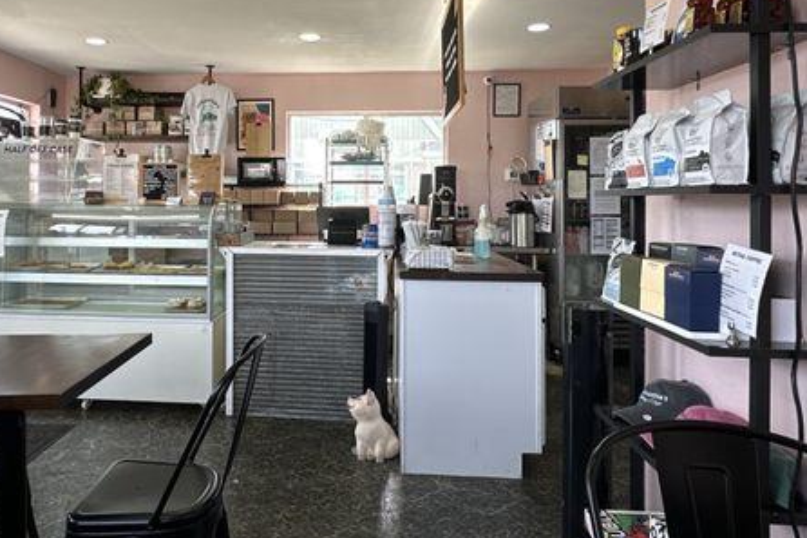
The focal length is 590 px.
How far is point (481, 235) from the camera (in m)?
3.227
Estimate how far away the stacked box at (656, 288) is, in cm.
140.6
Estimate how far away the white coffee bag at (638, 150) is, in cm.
153.2
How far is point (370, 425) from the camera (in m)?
2.816
